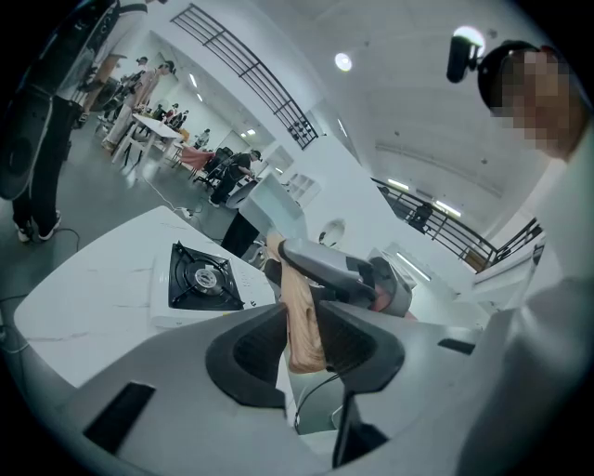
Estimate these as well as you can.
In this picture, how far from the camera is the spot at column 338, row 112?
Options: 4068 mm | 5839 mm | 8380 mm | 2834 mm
4068 mm
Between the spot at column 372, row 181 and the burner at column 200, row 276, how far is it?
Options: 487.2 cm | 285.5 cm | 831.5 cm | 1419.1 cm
285.5 cm
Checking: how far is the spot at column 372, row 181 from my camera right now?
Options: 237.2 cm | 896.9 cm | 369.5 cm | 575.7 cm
237.2 cm
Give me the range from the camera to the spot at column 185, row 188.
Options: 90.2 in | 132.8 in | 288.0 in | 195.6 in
90.2 in
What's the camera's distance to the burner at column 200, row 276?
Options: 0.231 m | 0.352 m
0.352 m
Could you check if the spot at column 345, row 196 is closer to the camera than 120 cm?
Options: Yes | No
No
